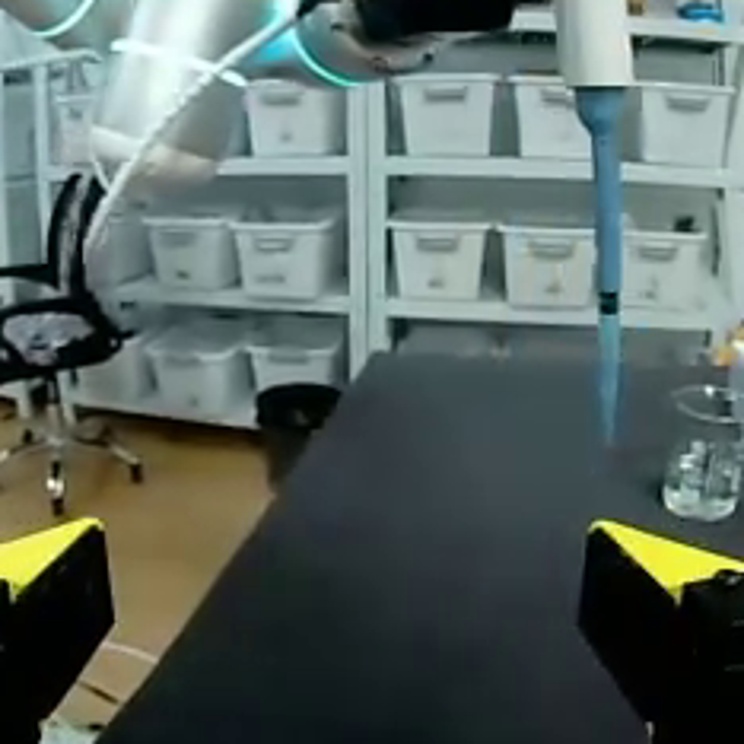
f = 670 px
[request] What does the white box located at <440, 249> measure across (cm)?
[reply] Just about 24.7 centimeters.
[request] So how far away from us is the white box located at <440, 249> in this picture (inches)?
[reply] The camera is 75.2 inches from the white box located at <440, 249>.
